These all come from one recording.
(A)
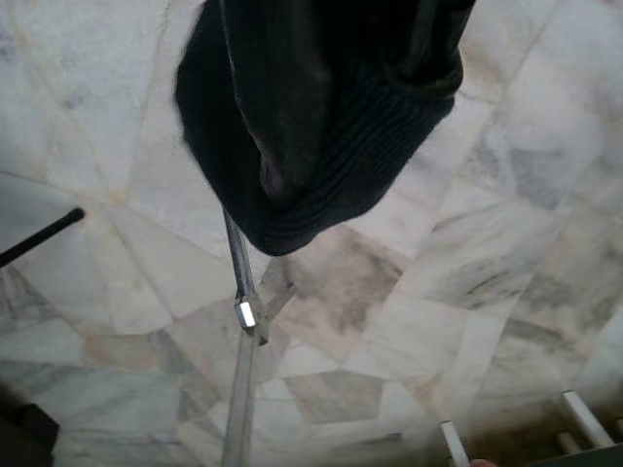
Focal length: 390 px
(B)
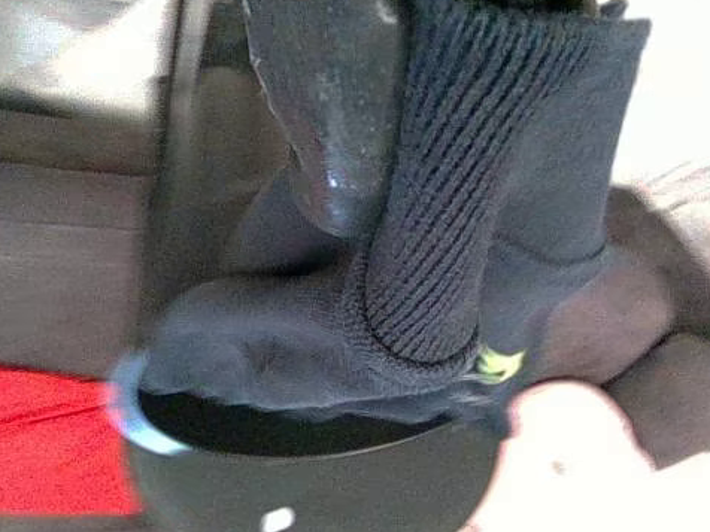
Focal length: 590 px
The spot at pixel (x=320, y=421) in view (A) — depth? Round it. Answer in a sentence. Along the camera's viewing axis, the spot at pixel (x=320, y=421) in view (A) is 43 inches out.
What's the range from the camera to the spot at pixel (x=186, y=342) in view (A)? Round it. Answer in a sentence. From the lens, the spot at pixel (x=186, y=342) in view (A) is about 36 inches away.
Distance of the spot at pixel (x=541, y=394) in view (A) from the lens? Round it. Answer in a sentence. Relative to the camera, the spot at pixel (x=541, y=394) in view (A) sits at a depth of 44 inches.
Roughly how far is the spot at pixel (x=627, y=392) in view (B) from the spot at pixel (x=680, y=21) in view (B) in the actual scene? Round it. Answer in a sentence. The spot at pixel (x=627, y=392) in view (B) and the spot at pixel (x=680, y=21) in view (B) are 23 inches apart.
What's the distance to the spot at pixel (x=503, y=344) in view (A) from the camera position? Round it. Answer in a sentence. As far as I can tell, the spot at pixel (x=503, y=344) in view (A) is 39 inches from the camera.
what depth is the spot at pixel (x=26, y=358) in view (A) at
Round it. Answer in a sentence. Measured from the camera, the spot at pixel (x=26, y=358) in view (A) is 36 inches away.
